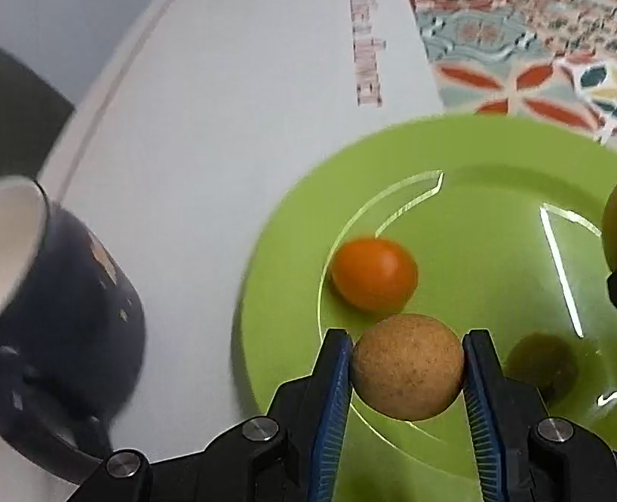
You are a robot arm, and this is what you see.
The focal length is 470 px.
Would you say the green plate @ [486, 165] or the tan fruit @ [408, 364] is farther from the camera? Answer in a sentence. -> Seen from the camera, of the green plate @ [486, 165] and the tan fruit @ [408, 364] the further one is the green plate.
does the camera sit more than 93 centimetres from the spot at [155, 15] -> Nope.
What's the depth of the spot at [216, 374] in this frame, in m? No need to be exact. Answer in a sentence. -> In this image, the depth of the spot at [216, 374] is roughly 0.20 metres.
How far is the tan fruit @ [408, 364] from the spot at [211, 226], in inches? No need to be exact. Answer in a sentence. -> The actual distance between the tan fruit @ [408, 364] and the spot at [211, 226] is close to 7 inches.
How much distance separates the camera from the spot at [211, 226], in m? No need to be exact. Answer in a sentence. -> The estimated depth of the spot at [211, 226] from the camera is 0.25 metres.
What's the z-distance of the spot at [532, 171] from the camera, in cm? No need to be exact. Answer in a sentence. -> The estimated depth of the spot at [532, 171] from the camera is 22 centimetres.
